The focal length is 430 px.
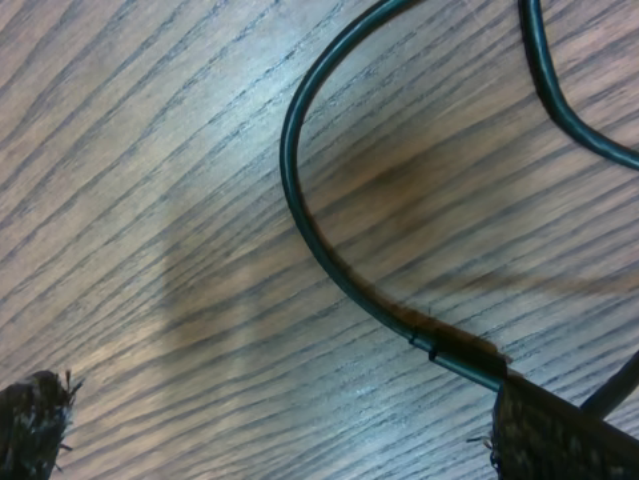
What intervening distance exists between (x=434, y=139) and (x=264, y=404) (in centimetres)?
10.5

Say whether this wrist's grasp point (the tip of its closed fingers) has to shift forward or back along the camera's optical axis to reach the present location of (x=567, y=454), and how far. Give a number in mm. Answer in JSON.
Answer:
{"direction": "back", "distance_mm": 18}

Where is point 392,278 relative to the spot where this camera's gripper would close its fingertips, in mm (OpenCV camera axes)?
(30, -23, 42)

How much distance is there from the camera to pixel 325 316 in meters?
0.142

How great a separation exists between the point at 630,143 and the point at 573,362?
0.067 m

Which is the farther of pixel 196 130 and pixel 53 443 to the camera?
pixel 196 130

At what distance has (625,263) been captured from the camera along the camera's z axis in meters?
0.131

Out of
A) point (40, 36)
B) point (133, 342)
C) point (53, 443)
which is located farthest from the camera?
point (133, 342)

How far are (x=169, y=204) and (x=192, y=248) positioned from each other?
0.63 inches

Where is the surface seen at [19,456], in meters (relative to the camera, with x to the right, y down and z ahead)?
(-0.055, 0.040, 0.075)

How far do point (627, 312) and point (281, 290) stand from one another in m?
0.104

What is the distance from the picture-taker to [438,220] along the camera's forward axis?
5.18 inches

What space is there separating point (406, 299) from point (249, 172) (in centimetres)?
6.3

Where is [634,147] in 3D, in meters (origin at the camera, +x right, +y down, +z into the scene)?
(0.085, -0.025, 0.123)

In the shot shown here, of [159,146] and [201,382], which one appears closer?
[159,146]

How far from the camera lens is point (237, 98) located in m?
0.126

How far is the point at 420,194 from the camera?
0.130 metres

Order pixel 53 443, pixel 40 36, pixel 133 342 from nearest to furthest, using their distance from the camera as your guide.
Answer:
1. pixel 53 443
2. pixel 40 36
3. pixel 133 342

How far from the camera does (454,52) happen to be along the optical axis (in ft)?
0.393

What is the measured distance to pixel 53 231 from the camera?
141 millimetres

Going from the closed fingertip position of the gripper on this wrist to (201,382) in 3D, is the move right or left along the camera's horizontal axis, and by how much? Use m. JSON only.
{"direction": "left", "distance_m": 0.035}

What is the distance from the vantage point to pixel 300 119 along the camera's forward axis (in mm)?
126

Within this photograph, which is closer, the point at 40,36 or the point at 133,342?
the point at 40,36

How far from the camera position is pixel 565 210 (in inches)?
5.06

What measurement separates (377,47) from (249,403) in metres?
0.123

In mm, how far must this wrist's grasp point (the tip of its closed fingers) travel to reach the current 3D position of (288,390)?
58

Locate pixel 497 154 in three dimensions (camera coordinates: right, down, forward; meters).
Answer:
(0.050, -0.024, 0.126)
